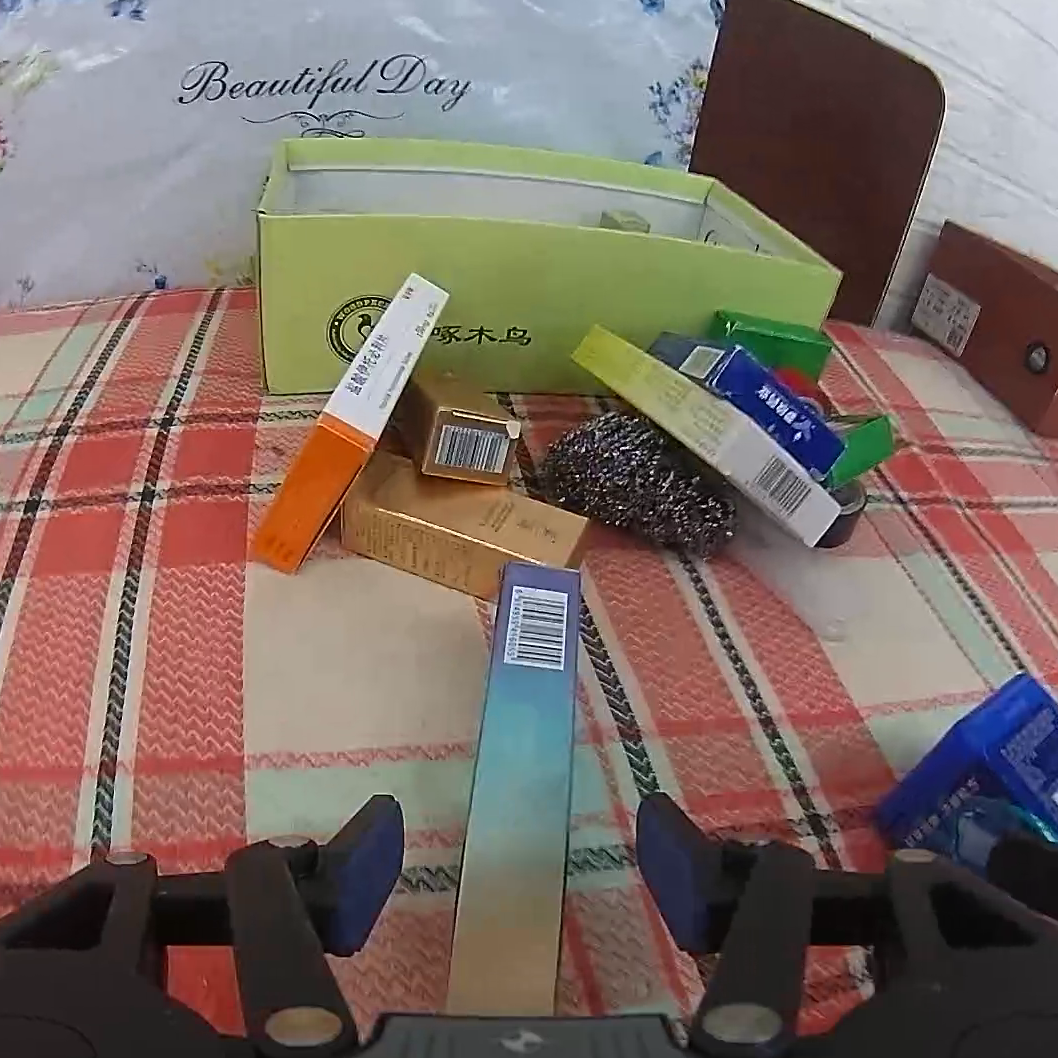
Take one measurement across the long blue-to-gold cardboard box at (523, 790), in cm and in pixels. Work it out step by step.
Actual size ≈ 2.2 cm
Edge pixels: (471, 785), (571, 796)
Size in the image = sqrt((571 - 471)^2 + (796 - 785)^2) = 101 px
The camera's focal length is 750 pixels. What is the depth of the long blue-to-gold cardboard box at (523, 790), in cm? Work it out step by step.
Distance from the camera = focal length * actual size / size in the image = 750 * 2.2 / 101 = 16.3 cm
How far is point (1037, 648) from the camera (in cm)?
29.5
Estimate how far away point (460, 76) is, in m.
0.352
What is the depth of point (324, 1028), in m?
0.060
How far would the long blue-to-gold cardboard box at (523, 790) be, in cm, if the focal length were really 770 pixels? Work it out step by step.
Distance from the camera = focal length * actual size / size in the image = 770 * 2.2 / 101 = 16.8 cm
